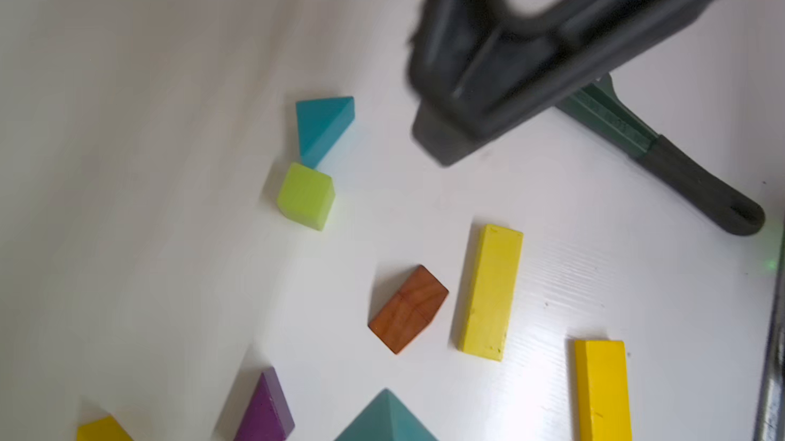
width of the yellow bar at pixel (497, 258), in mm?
30 mm.
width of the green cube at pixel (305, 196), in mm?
34 mm.
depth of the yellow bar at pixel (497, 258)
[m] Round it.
0.26 m.
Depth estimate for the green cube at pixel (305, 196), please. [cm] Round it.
24 cm.
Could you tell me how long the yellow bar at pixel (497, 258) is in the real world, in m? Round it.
0.09 m.
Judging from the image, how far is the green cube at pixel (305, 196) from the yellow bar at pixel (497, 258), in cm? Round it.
14 cm.
